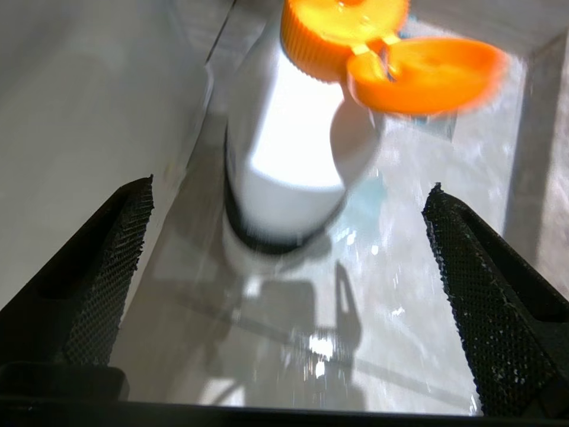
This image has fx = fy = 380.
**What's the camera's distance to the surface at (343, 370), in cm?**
From the viewpoint of this photo, the surface at (343, 370) is 32.9 centimetres away.

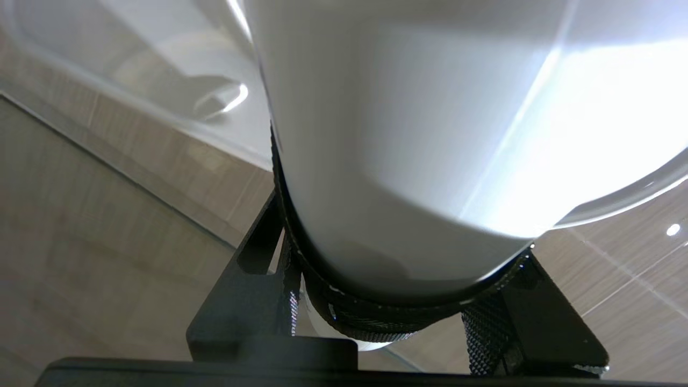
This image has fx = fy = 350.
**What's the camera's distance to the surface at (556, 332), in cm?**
From the viewpoint of this photo, the surface at (556, 332) is 7.0 centimetres away.

